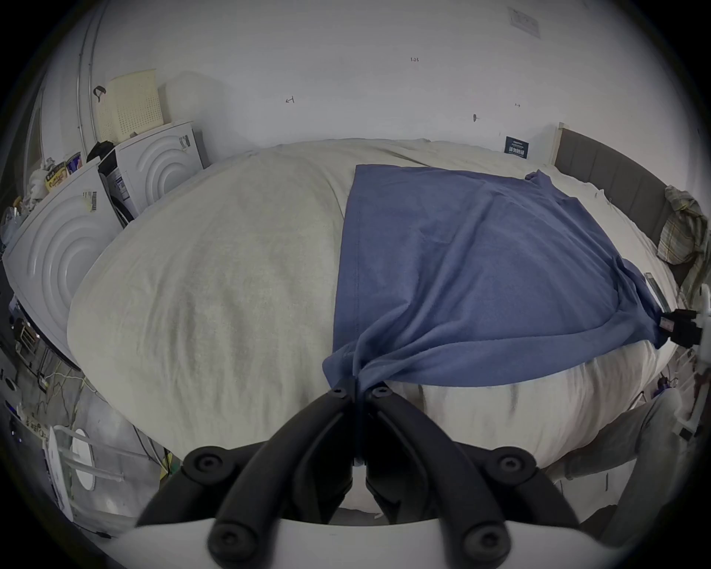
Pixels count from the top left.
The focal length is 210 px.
Does point (x=433, y=180) or point (x=433, y=408) sit farther from the camera?
Answer:
Point (x=433, y=180)
Between point (x=501, y=339) and point (x=369, y=265), which is at greater depth?
Answer:
Point (x=369, y=265)
which one is more distant point (x=433, y=240) or point (x=323, y=168)
Answer:
Point (x=323, y=168)
Point (x=189, y=175) is how far from the camera? Spell it out.
Answer:
Eight hundred twenty-five millimetres
